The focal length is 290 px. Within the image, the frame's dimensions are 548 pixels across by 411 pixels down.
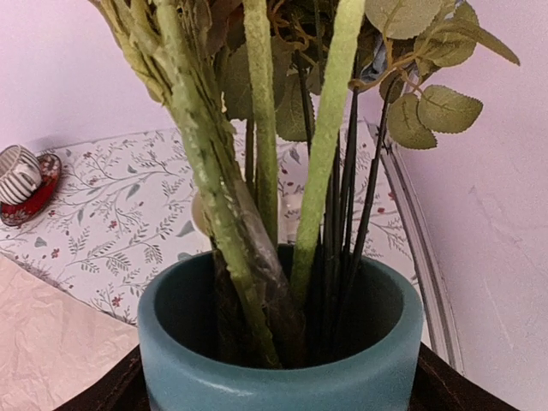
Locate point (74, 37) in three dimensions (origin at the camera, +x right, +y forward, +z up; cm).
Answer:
(-28.7, 30.1, 23.9)

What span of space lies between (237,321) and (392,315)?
1.73 inches

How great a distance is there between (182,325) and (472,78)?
0.35 metres

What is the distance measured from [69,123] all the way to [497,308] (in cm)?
69.4

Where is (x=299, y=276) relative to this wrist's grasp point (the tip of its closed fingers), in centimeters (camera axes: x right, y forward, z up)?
(0.5, -1.2, 3.2)

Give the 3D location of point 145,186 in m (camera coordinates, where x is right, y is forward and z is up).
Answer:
(-0.193, 0.402, 0.027)

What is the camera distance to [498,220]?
0.801 ft

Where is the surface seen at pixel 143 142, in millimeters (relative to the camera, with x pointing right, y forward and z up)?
(-225, 456, 105)

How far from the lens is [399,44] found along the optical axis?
3.16 inches

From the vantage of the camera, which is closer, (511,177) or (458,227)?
(511,177)

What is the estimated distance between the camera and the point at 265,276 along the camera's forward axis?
73 mm

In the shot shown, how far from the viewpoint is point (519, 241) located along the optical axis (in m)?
0.21

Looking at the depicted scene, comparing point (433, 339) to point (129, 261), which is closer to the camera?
point (433, 339)

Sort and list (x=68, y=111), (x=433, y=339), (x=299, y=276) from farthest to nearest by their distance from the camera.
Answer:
(x=68, y=111) > (x=433, y=339) > (x=299, y=276)

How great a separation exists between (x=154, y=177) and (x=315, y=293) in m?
0.38

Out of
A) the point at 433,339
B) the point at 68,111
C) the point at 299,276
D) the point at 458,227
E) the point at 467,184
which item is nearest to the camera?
the point at 299,276

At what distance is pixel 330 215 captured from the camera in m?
0.08

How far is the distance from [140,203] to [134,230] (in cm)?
4.4

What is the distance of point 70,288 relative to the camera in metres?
0.31

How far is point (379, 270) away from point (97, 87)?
1.573 ft

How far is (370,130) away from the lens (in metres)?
0.47

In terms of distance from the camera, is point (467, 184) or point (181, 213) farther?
point (181, 213)

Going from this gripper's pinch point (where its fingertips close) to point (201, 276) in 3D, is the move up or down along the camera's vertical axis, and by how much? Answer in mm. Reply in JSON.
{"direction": "up", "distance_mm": 29}

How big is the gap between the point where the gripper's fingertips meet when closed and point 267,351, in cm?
2.0

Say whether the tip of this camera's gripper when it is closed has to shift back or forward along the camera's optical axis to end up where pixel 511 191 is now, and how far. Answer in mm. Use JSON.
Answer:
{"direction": "forward", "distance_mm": 129}

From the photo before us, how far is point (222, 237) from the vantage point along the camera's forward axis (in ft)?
0.22

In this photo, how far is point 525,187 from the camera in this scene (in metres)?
0.20
